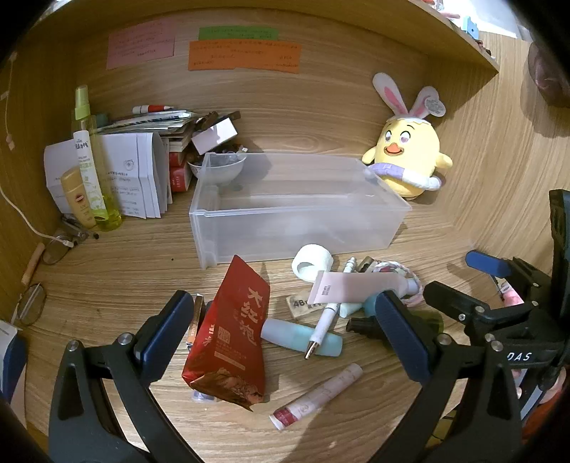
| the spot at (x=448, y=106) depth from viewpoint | 12.4 inches. |
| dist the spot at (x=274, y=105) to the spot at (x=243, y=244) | 11.7 inches. |
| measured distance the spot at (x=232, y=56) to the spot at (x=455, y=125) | 18.3 inches. |
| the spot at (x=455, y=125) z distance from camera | 12.3 inches. |
